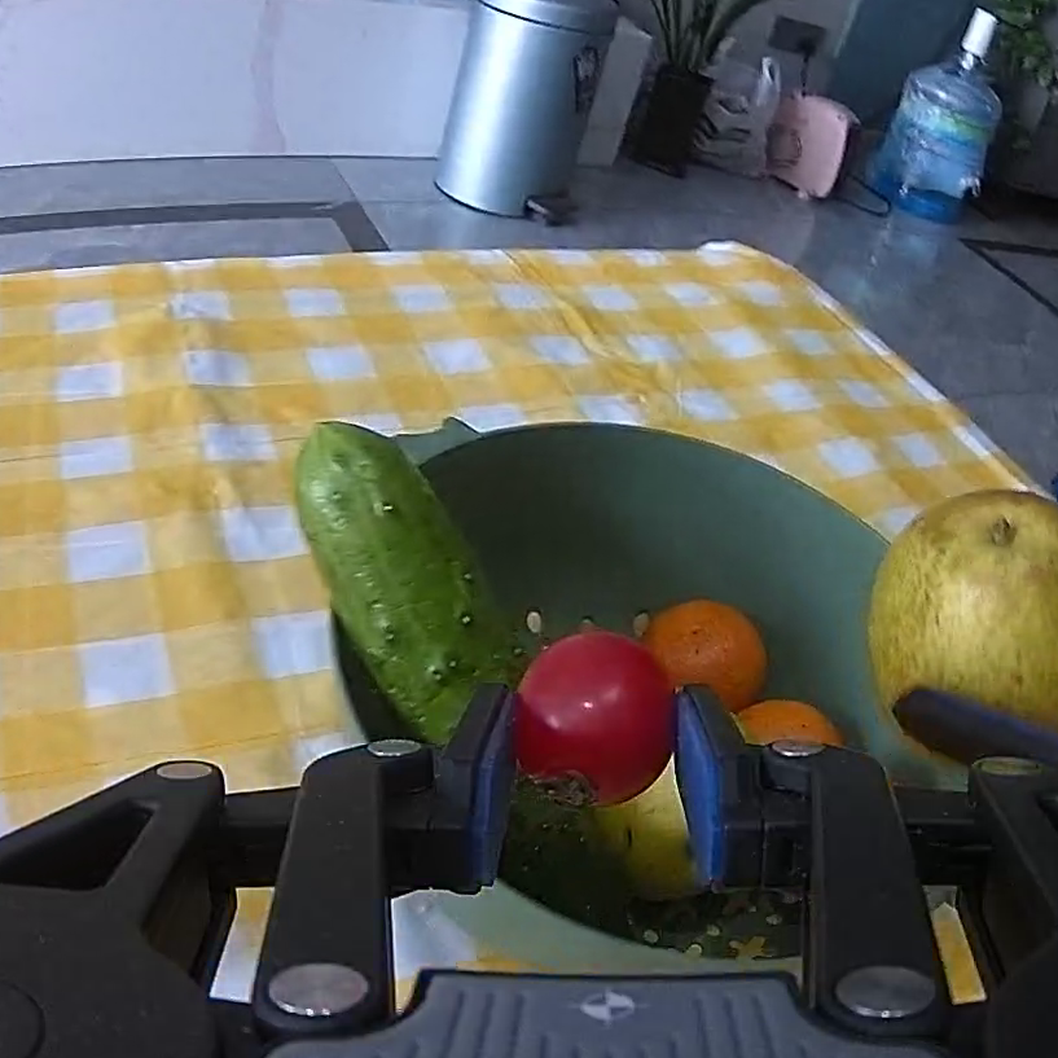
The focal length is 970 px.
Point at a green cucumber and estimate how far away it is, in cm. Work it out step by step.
Pixel: (417, 610)
Opposite edges: (335, 611), (461, 537)
Size in the image = √((461 − 335)² + (611 − 537)²) = 146 px
Real size ≈ 3.5 cm
Distance = focal length × real size / size in the image = 970 × 3.5 / 146 = 23.3 cm
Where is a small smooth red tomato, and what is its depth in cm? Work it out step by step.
Pixel: (597, 698)
Opposite edges: (594, 631), (594, 803)
Size in the image = 803 − 631 = 172 px
Real size ≈ 2.7 cm
Distance = focal length × real size / size in the image = 970 × 2.7 / 172 = 15.2 cm
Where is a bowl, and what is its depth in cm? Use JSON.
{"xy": [583, 522], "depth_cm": 34.4}
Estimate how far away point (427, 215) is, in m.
1.584
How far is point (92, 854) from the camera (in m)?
0.080
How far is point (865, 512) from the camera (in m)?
0.482
